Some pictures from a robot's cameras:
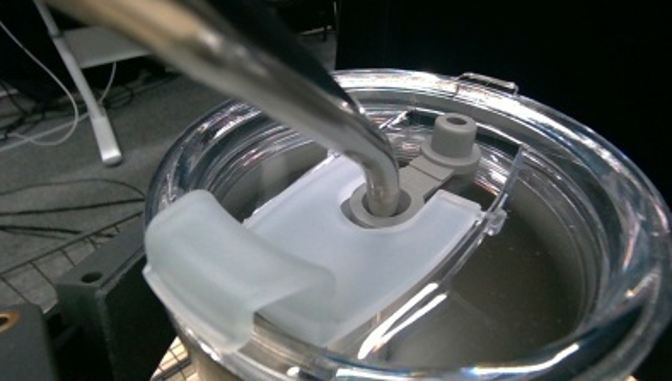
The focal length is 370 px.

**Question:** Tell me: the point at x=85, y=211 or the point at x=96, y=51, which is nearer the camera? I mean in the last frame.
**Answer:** point at x=85, y=211

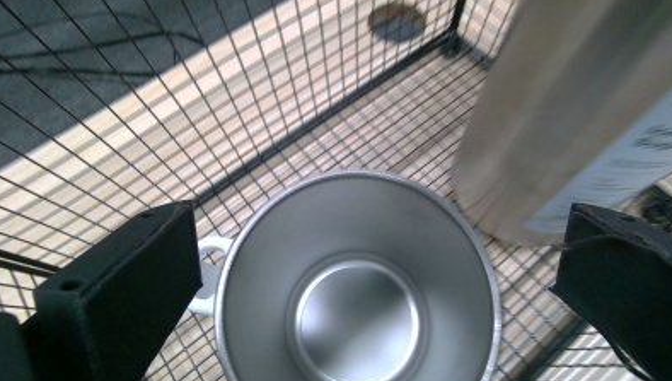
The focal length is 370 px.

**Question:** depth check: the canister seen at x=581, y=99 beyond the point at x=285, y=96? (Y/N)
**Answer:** N

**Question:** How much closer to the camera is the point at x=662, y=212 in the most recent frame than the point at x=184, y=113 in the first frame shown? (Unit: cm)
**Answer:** 155

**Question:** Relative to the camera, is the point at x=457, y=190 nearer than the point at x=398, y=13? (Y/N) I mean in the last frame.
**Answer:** Y

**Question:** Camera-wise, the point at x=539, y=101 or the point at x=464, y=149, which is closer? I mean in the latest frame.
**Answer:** point at x=539, y=101

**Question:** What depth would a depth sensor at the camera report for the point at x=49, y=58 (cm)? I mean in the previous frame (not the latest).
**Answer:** 157

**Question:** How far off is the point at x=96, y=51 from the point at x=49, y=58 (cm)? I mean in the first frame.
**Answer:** 20

